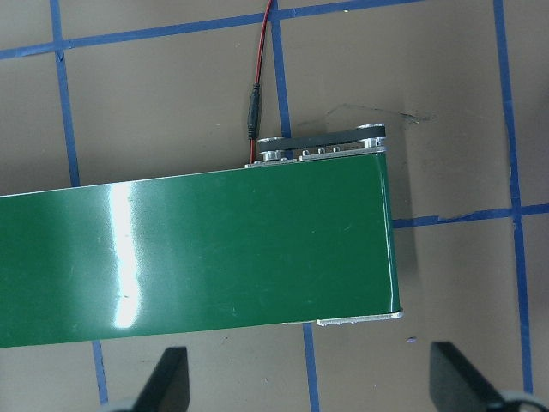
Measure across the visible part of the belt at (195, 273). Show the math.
Actual size ≈ 15.1 cm
Edges: (186, 175), (201, 331)
Size in pixels = √((201 - 186)² + (331 - 175)²) = 157 px
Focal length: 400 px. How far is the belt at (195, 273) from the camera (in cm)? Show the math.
Distance = focal length · actual size / size in pixels = 400 · 15.1 / 157 = 38.5 cm
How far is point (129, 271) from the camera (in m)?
0.386
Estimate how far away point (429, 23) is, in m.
0.423
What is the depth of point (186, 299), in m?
0.384
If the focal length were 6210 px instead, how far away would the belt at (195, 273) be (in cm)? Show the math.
Distance = focal length · actual size / size in pixels = 6210 · 15.1 / 157 = 597.3 cm
